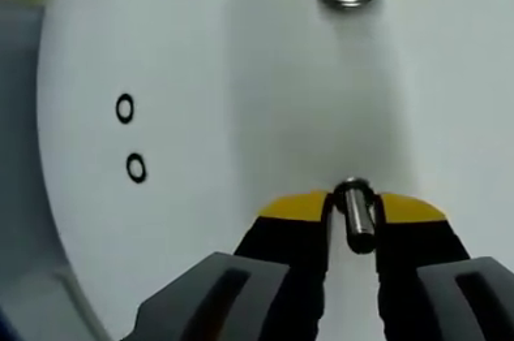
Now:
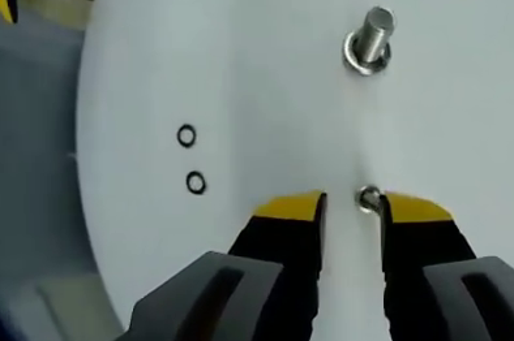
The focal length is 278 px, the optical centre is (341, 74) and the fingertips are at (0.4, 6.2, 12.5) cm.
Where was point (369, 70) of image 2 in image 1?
[355, 1]
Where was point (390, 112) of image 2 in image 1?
[387, 65]
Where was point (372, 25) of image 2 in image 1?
out of view
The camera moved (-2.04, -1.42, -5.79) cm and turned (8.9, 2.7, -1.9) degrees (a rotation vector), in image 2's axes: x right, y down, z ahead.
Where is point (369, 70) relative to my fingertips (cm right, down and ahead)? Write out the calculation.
In image 1: (355, 1)
Lens distortion: small
Without the rotation = (355, 1) rotated by (-8.9, -2.7, 1.9) degrees = (343, 46)
Shift in x = 343 − 369 = -26 px
Pixels from centre = 343 − 341 = 2 px
Depth = (focal length × move right − pixels from centre × move ahead) ÷ shift = (278 × (-2.04) − 2 × (-5.79)) ÷ (-26) = (-567.12 − (-11.58)) ÷ (-26) = -555.54 ÷ (-26) = 21.4 cm
Right of the camera = (x − centre x) × depth ÷ focal length = (369 − 341) × 21.4 ÷ 278 = 2.2 cm
Down from the camera = (y − centre y) × depth ÷ focal length = (70 − 74) × 21.4 ÷ 278 = -0.3 cm
Offset = (right, down, depth) − fingertips = (2.2, -0.3, 21.4) − (0.4, 6.2, 12.5) = (1.8, -6.5, 8.9) cm
Between the fingers? no
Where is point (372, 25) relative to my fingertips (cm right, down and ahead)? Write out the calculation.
In image 1: out of view, so can't triangulate
Depth ≈ 16.0 cm
Right of the camera = (x − centre x) × depth ÷ focal length = (372 − 341) × 16.0 ÷ 278 = 1.8 cm
Down from the camera = (y − centre y) × depth ÷ focal length = (25 − 74) × 16.0 ÷ 278 = -2.8 cm
Offset = (right, down, depth) − fingertips = (1.8, -2.8, 16.0) − (0.4, 6.2, 12.5) = (1.4, -9.0, 3.5) cm
Between the fingers? no
